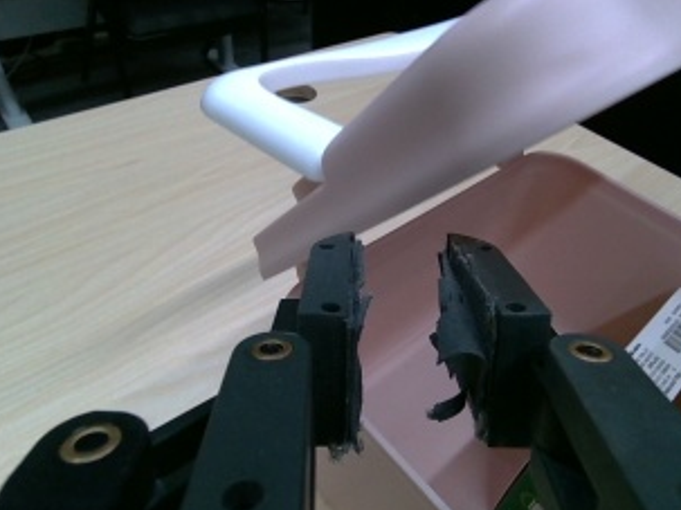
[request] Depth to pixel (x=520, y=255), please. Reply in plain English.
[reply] About 33.6 cm from the camera.
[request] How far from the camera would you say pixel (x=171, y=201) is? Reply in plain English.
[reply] 43.2 cm, roughly.
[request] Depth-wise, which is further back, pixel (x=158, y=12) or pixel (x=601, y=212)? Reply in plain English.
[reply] Farther: pixel (x=158, y=12)
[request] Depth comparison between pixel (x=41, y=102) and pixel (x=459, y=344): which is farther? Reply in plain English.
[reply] The more distant is pixel (x=41, y=102).
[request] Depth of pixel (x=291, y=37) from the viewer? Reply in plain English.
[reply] Its depth is about 218.9 cm.
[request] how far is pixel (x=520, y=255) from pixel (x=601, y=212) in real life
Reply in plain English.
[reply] Just about 6.3 cm.
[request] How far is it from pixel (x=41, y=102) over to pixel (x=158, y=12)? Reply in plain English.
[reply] approx 71.1 cm
